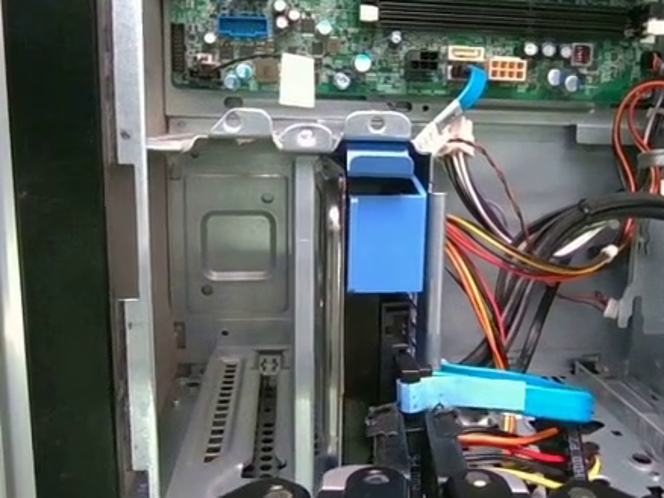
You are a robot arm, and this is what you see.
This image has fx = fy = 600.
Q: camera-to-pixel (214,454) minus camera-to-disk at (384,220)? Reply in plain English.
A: Seen from the camera, pixel (214,454) lies further off than the disk at (384,220) by about 6 cm.
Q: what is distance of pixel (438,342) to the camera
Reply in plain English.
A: Relative to the camera, pixel (438,342) sits at a depth of 18 cm.
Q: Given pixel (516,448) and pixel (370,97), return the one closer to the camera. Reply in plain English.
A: Of pixel (516,448) and pixel (370,97), the camera is closer to pixel (516,448).
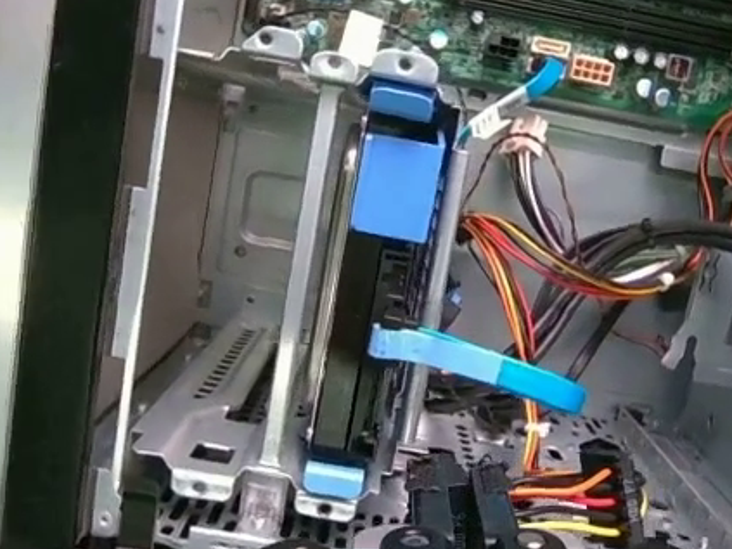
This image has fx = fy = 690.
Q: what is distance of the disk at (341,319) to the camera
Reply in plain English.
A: Relative to the camera, the disk at (341,319) sits at a depth of 19 cm.
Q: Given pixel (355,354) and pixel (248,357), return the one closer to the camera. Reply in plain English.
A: Of pixel (355,354) and pixel (248,357), the camera is closer to pixel (355,354).
